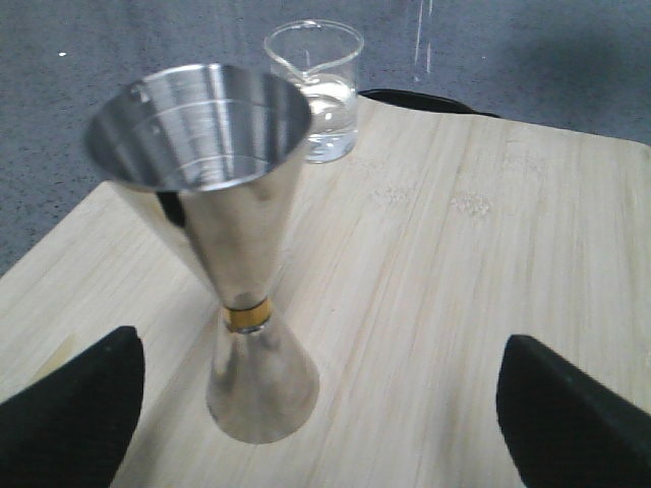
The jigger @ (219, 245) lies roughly 3.7 cm from the fingertips.
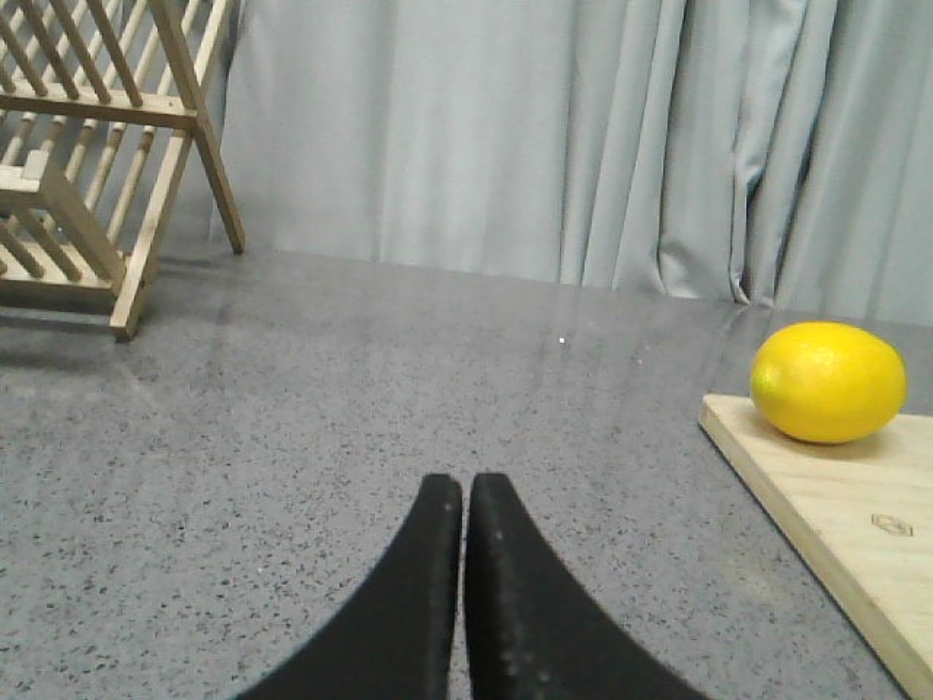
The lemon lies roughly 31.0 cm from the fingertips.
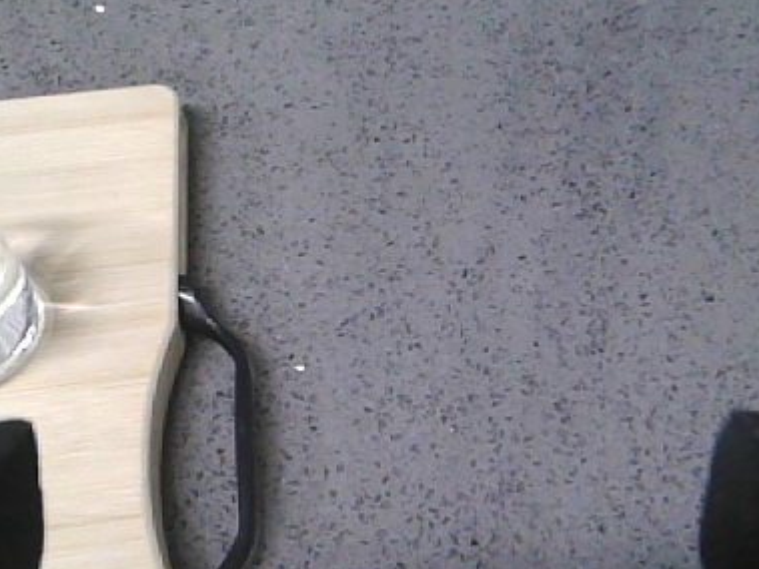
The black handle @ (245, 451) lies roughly 17.0 cm from the fingertips.
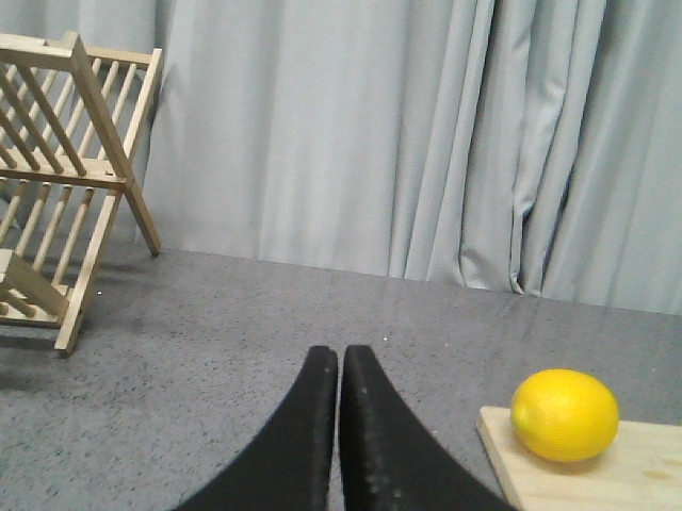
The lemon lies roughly 32.2 cm from the fingertips.
